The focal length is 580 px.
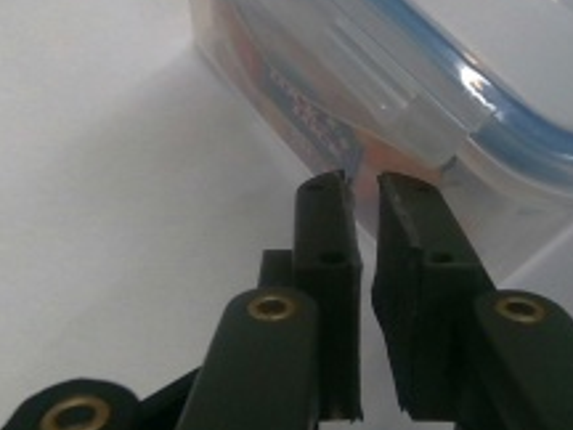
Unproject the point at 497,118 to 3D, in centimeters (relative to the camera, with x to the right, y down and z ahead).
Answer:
(3.1, -1.4, 8.2)

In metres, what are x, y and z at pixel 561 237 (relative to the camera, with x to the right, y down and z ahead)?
(0.073, 0.006, 0.148)

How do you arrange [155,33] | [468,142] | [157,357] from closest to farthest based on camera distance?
[468,142], [157,357], [155,33]

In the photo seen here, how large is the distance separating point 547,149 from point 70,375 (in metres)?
0.102

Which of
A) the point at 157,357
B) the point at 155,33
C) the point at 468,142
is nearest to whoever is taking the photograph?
the point at 468,142

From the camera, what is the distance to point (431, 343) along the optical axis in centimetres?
8.1

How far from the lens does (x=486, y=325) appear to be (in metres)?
0.071

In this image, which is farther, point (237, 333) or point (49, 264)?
point (49, 264)

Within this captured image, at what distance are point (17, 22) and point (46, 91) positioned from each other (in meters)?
0.028

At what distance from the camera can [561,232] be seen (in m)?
0.149

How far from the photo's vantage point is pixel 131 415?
0.204ft

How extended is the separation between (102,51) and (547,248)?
134 millimetres

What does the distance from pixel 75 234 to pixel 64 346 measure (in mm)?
27

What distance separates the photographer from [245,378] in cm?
6.4

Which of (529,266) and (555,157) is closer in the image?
(555,157)

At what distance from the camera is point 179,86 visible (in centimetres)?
16.4

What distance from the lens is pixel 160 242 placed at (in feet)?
0.457

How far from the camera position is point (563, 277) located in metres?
0.142

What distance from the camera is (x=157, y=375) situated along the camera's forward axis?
0.404ft

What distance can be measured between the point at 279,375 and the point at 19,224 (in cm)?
9.9

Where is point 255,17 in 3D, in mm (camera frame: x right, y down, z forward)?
(-6, -42, 126)

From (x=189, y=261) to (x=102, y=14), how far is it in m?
0.086

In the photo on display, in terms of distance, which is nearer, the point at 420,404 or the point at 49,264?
the point at 420,404
